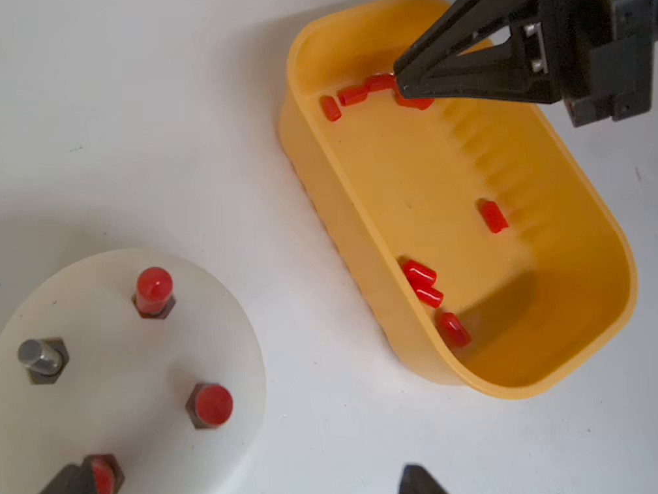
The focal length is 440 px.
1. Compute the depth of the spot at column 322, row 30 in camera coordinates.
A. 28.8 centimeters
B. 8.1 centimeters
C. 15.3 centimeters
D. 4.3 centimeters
A.
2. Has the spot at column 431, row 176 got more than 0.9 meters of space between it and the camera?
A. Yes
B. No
B.
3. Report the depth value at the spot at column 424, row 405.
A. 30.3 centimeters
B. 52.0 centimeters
A.
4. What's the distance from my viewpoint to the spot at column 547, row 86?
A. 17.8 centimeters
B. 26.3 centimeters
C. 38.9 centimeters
B.
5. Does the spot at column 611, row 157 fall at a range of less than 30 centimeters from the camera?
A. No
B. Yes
A.
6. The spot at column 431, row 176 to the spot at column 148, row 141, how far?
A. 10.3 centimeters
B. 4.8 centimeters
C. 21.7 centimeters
C.
